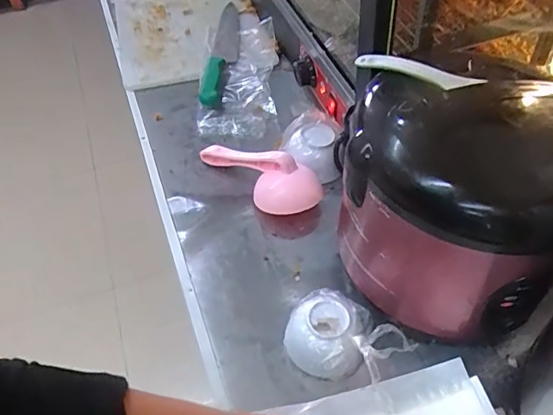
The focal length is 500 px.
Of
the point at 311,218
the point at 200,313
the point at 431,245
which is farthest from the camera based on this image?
the point at 311,218

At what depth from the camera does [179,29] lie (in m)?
1.04

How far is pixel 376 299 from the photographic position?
22.71 inches

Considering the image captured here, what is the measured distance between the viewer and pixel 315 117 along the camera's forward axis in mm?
762

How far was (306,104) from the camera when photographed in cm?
81.4

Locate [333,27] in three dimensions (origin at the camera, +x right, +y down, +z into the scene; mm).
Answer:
(98, -309, 848)

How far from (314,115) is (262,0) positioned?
1.373ft

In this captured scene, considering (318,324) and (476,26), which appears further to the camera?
(476,26)

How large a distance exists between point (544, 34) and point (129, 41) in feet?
2.56

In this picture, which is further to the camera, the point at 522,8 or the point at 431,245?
the point at 522,8

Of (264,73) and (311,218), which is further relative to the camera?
(264,73)

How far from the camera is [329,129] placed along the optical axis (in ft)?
2.49

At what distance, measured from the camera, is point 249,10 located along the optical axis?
1090 millimetres

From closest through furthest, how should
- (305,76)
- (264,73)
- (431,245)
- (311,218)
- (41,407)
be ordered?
1. (41,407)
2. (431,245)
3. (311,218)
4. (305,76)
5. (264,73)

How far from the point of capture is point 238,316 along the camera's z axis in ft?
1.94

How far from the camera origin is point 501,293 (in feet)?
1.51

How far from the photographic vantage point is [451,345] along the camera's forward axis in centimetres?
55.7

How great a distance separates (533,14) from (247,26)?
0.57 m

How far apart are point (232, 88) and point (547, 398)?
665mm

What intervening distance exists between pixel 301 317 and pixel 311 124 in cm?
33.6

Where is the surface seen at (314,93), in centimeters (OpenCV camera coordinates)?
(6.3, -18.7, 80.9)

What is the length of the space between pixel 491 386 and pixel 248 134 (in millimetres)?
507

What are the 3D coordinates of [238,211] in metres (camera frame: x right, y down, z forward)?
(-0.055, 0.006, 0.712)
